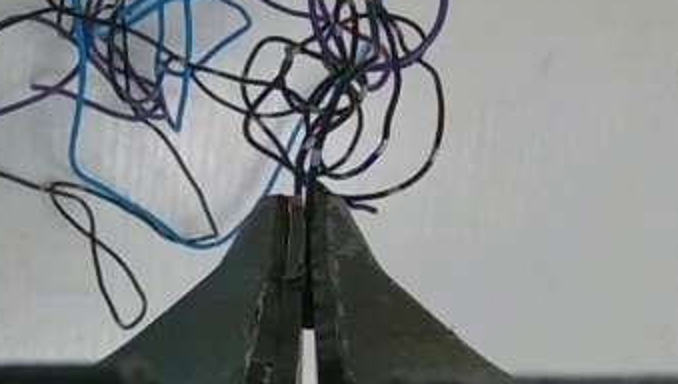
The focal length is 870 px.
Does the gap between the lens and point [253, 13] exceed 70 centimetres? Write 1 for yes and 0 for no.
0
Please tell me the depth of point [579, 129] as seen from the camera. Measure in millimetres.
About 357 millimetres.
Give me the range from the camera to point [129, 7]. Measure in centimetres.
About 27.7 centimetres.
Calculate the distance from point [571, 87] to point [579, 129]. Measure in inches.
About 0.7 inches.
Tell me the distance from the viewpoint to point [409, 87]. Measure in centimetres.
About 32.3 centimetres.
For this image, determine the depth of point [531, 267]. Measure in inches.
About 14.0 inches.
